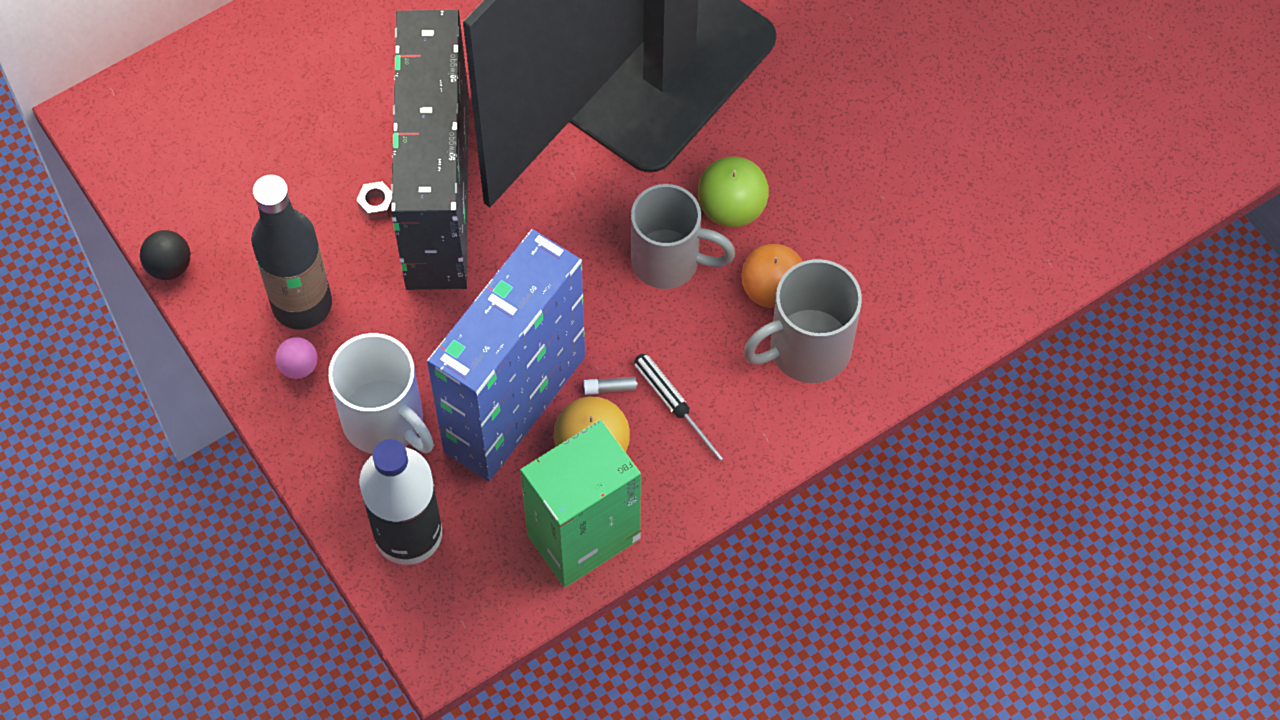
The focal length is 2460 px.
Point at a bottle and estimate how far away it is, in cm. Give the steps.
Position in the image: (401, 503)
Edges: (366, 509), (434, 494)
Size in the image = sqrt((434 - 366)**2 + (509 - 494)**2) = 70 px
Actual size ~ 6.2 cm
Distance from the camera = focal length * actual size / size in the image = 2460 * 6.2 / 70 = 217.9 cm
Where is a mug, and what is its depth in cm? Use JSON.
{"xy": [378, 393], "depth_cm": 236.0}
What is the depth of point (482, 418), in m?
2.191
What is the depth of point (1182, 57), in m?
2.523
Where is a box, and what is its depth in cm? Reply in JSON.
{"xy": [430, 149], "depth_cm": 228.6}
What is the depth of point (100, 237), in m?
2.770
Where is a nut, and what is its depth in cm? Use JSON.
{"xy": [373, 192], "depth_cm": 244.5}
